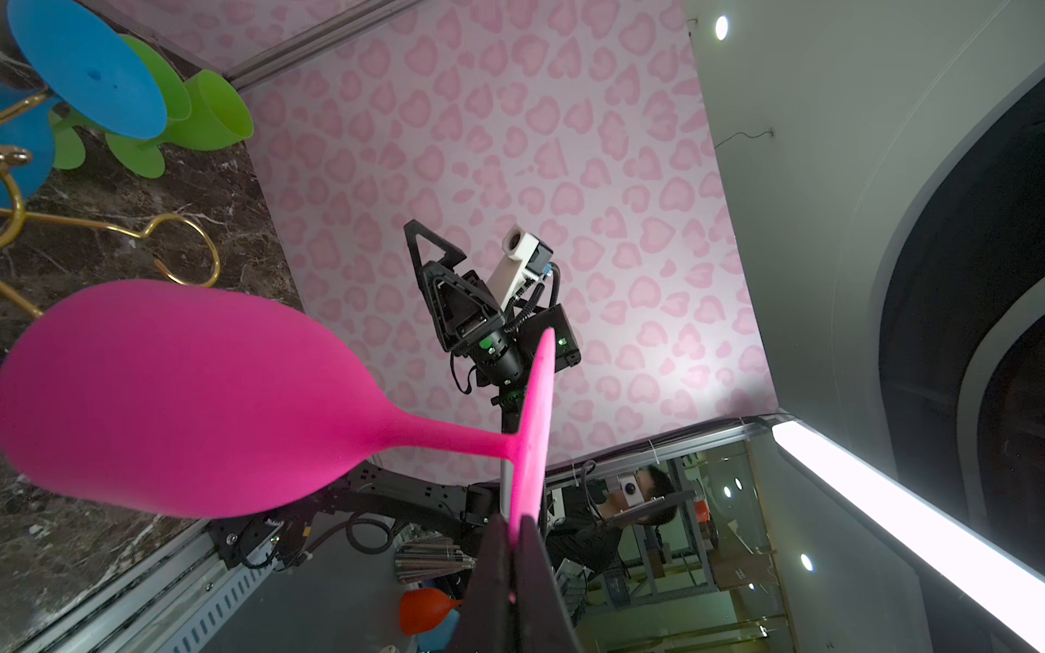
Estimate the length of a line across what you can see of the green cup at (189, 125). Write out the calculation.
Actual span ≈ 18.7 cm
Endpoints: (126, 166), (238, 95)
Span in pixels = √((238 − 126)² + (166 − 95)²) = 133 px
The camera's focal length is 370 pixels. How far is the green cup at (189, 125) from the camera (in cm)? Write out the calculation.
Distance from the camera = focal length × actual span ÷ span in pixels = 370 × 18.7 ÷ 133 = 52.0 cm
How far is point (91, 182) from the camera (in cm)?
47.7
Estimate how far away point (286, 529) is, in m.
0.60
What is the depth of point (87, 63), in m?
0.22
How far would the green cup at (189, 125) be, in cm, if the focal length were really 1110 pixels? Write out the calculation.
Distance from the camera = focal length × actual span ÷ span in pixels = 1110 × 18.7 ÷ 133 = 156.1 cm
